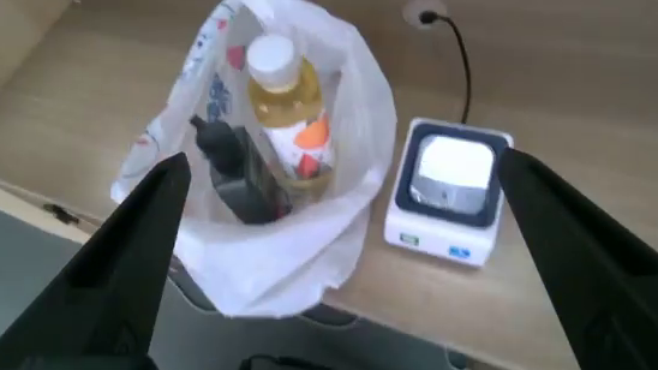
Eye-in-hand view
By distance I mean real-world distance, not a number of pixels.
- pixel column 229, row 49 to pixel column 534, row 16 straight line: 386 mm.
- farther from lens, pixel column 65, row 17 or pixel column 229, row 49: Pixel column 65, row 17.
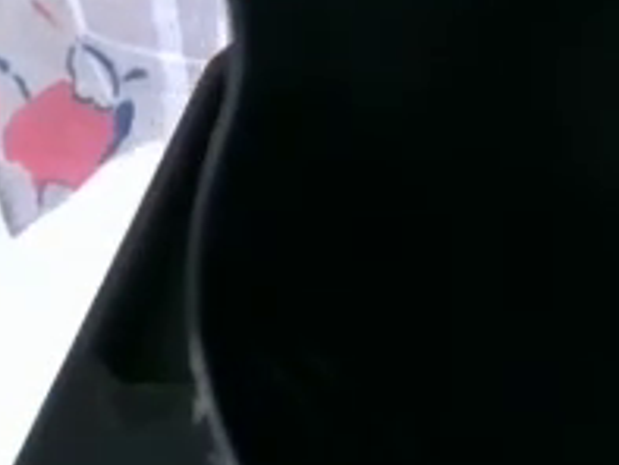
- pixel column 48, row 180 to pixel column 58, row 127 straight line: 17 mm.
- farther from lens, pixel column 4, row 422 or pixel column 58, row 14: Pixel column 58, row 14.
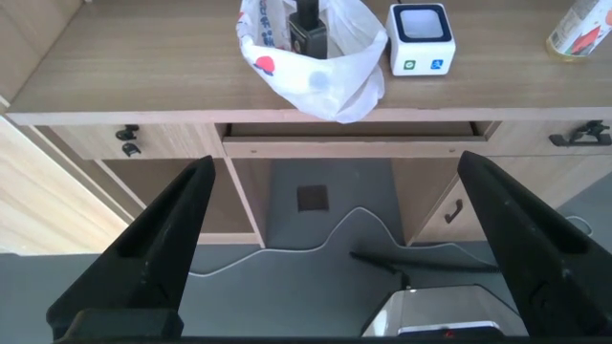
- pixel column 338, row 203 to pixel column 329, row 77 straight line: 808 mm.
- farther from lens, pixel column 338, row 203 or pixel column 411, row 183: Pixel column 338, row 203.
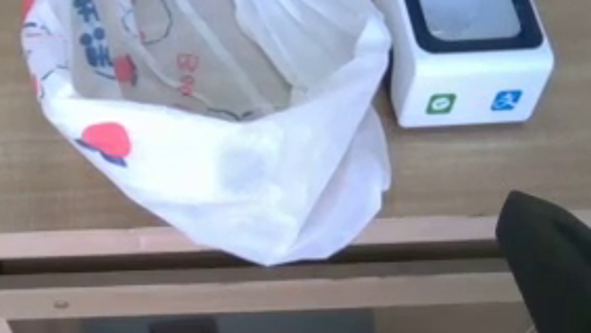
- pixel column 284, row 221 to pixel column 342, row 146 straight line: 76 mm.
- farther from lens, pixel column 564, row 331 or pixel column 329, row 9: Pixel column 329, row 9.
